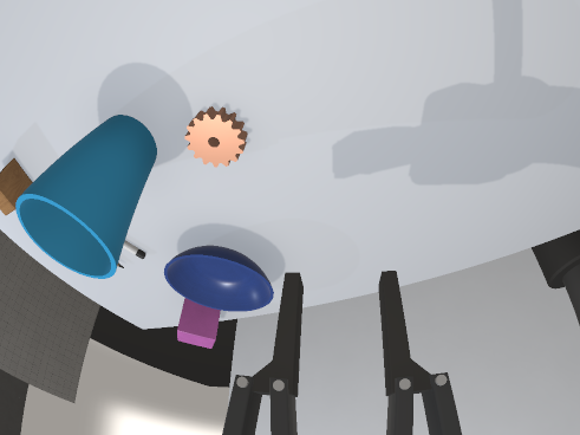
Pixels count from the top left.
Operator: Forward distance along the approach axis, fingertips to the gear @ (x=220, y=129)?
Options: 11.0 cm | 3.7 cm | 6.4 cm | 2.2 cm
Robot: 6.4 cm
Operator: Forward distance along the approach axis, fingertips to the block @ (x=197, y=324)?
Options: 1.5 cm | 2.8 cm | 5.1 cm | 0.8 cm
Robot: 2.8 cm
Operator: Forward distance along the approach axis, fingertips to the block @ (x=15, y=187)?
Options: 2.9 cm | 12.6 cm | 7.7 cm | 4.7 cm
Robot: 4.7 cm
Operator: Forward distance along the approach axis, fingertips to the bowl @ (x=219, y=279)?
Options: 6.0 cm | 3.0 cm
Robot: 6.0 cm
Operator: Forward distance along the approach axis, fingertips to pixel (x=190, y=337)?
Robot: 1.3 cm
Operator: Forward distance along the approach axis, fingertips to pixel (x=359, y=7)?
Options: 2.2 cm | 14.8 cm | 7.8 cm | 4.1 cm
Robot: 7.8 cm
